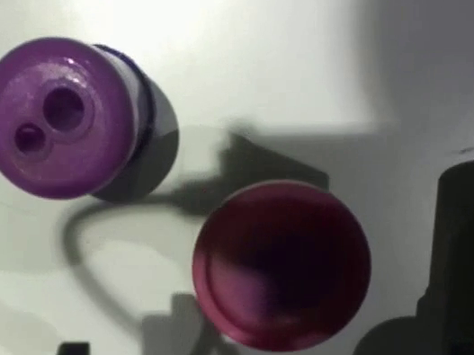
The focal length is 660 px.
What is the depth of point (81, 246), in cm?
25.5
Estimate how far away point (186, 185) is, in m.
0.242
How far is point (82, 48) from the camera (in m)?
0.180
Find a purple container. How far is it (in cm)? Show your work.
Location: (67, 98)
Edge pixels: (47, 197), (81, 42)
Size in the image = √((81 - 47)² + (197 - 42)²) = 159 px
Real size ≈ 4.4 cm
Distance from the camera = focal length × real size / size in the image = 660 × 4.4 / 159 = 18.3 cm
